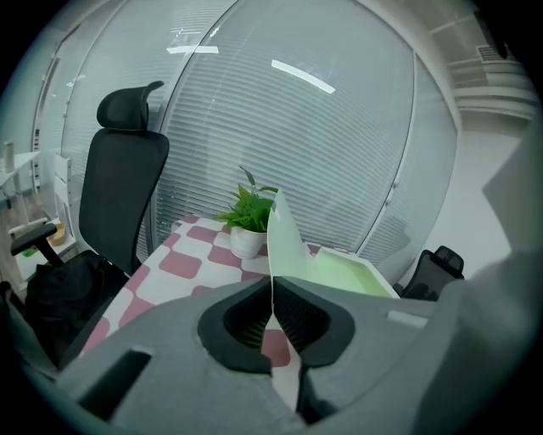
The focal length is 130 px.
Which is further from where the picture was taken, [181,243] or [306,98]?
[306,98]

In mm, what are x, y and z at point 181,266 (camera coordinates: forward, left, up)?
(240, 202, -114)

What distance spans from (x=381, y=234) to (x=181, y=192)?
3.630 ft

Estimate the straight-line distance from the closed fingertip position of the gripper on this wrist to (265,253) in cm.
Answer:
29.3

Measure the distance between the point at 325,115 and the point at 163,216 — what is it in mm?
800

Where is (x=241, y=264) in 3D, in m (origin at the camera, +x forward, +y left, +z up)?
(0.317, 0.081, -0.129)

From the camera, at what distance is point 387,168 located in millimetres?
524

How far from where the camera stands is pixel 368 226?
635mm

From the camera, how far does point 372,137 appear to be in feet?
1.50

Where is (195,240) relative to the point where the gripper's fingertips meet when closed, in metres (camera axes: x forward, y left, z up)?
(0.228, 0.232, -0.019)

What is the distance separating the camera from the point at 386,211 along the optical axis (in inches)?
23.91

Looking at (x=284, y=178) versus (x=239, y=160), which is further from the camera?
(x=284, y=178)

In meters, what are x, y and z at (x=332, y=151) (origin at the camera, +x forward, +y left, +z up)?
(0.468, -0.246, 0.262)

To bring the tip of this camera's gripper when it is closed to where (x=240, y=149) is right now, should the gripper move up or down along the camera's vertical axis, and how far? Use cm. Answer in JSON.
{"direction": "up", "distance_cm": 28.9}

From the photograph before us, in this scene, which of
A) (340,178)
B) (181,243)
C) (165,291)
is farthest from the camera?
(340,178)

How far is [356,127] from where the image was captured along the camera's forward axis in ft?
1.43

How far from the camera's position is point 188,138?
37.8 centimetres

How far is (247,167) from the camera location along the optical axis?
453 millimetres

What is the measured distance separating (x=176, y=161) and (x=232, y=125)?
253 mm

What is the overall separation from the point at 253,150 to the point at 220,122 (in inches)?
6.27

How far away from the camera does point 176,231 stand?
337 mm

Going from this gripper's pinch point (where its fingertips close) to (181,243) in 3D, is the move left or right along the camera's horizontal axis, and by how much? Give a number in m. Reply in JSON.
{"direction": "left", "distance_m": 0.255}

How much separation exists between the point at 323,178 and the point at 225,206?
419 millimetres

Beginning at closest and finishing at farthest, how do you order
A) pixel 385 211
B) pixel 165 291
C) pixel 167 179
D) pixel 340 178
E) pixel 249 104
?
pixel 165 291 → pixel 249 104 → pixel 167 179 → pixel 340 178 → pixel 385 211

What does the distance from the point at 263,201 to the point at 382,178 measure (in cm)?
66.3

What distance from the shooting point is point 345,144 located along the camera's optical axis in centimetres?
46.2

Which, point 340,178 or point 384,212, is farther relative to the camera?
point 384,212
